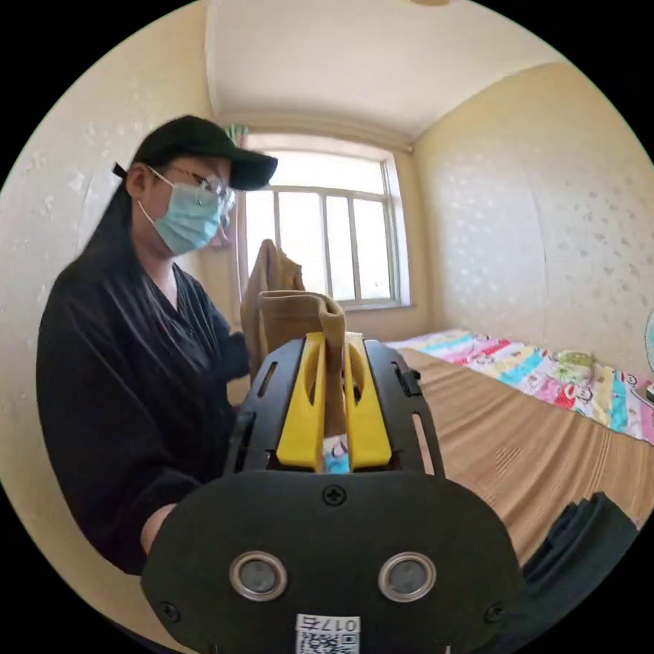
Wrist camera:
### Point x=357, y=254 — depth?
2.43 metres or so.

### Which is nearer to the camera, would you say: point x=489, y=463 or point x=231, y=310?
It looks like point x=489, y=463 is nearer.

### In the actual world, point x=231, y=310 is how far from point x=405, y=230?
Around 2.27 metres.

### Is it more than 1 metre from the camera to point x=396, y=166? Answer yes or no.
yes

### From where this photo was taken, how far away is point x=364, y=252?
Looks like 2.47 metres.

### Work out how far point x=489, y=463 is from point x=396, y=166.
Roughly 3.15 metres.

